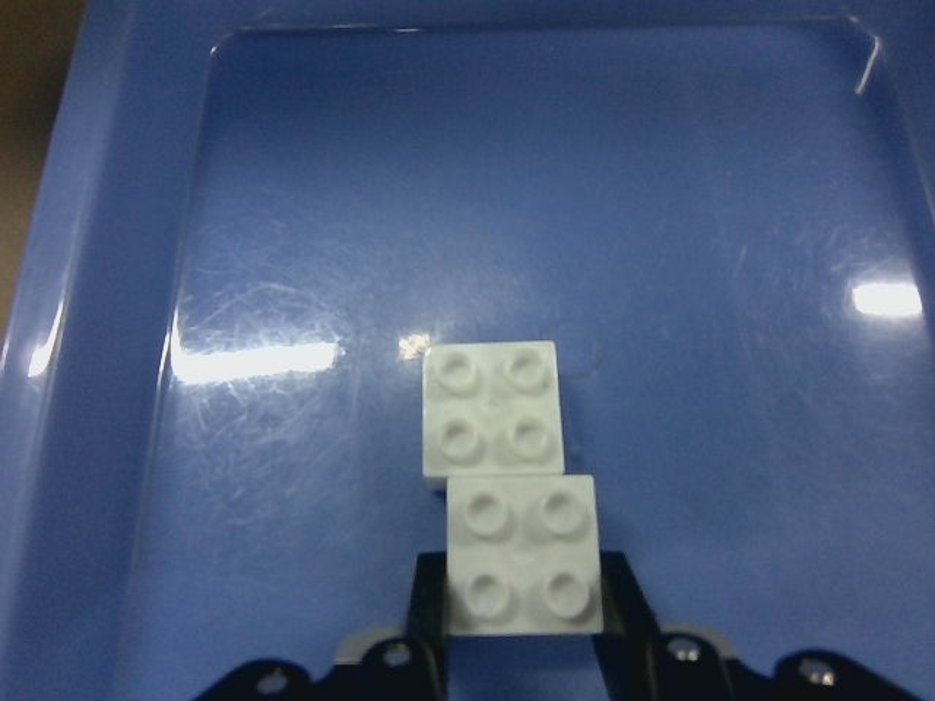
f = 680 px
(1) Across, is the block at (x=523, y=558) bigger than 8 centimetres?
(A) Yes (B) No
Solution: B
(2) How far does the camera sit from the block at (x=523, y=558)?
(A) 14.3 centimetres (B) 9.4 centimetres (C) 6.1 centimetres (D) 4.0 centimetres
Solution: A
